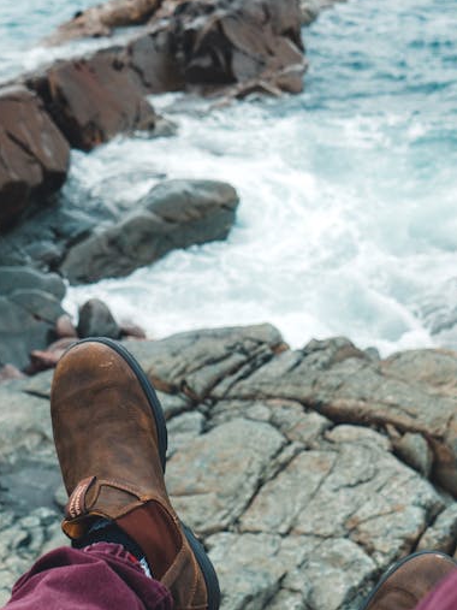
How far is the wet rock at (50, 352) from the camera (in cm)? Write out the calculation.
Opposite edges: (29, 364), (77, 343)
True size: about 38.1 cm
Size in the image = sqrt((77 - 29)^2 + (364 - 343)^2) = 52 px
Focal length: about 840 px
Distance from the camera = focal length * true size / size in the image = 840 * 38.1 / 52 = 615.5 cm
